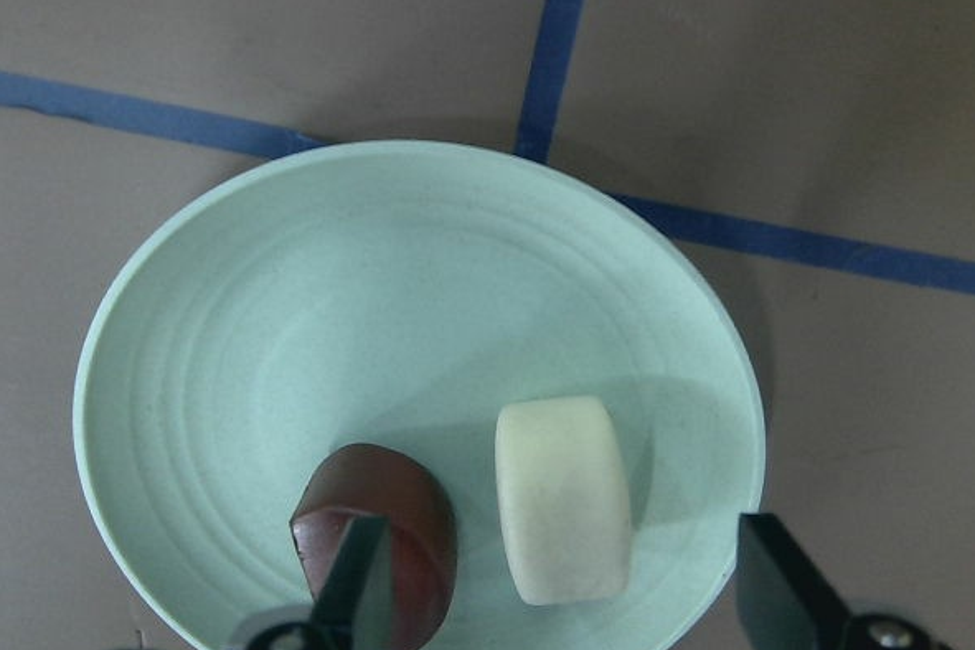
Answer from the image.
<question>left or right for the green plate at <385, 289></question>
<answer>left</answer>
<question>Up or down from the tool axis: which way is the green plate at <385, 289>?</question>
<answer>up</answer>
